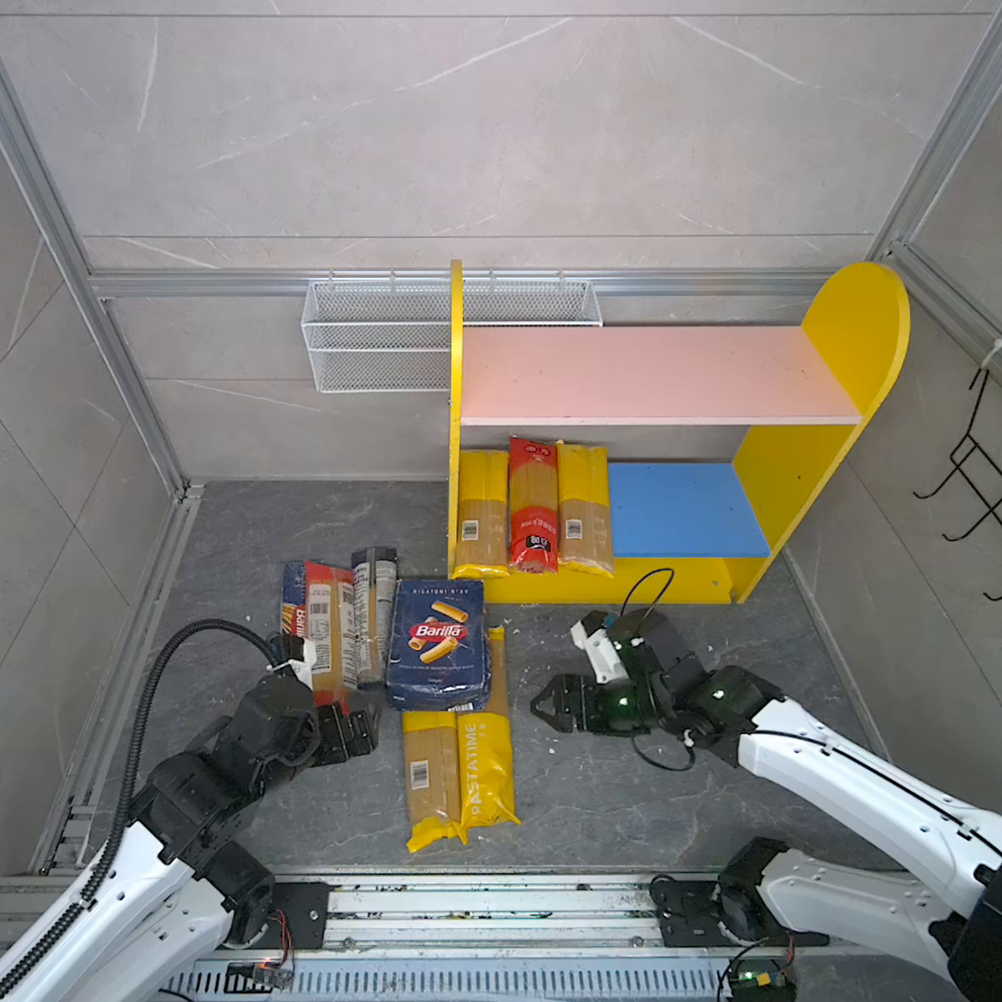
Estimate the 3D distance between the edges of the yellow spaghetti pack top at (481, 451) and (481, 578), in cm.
24.8
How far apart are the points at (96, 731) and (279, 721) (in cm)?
58.5
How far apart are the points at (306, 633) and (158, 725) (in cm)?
25.5
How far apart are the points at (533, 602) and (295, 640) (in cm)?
48.9
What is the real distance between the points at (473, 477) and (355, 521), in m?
0.281
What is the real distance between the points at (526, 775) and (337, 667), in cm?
31.4
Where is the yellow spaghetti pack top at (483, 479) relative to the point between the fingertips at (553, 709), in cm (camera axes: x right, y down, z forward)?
-7.8, -31.9, 19.9
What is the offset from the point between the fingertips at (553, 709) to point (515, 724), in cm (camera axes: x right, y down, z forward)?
-3.6, 5.5, 11.1
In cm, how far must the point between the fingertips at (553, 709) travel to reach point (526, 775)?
13.2
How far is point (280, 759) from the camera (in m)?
0.592
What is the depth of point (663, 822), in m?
0.825
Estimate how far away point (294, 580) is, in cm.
103.6
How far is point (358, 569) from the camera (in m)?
1.062
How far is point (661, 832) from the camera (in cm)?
82.0
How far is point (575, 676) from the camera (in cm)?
71.4
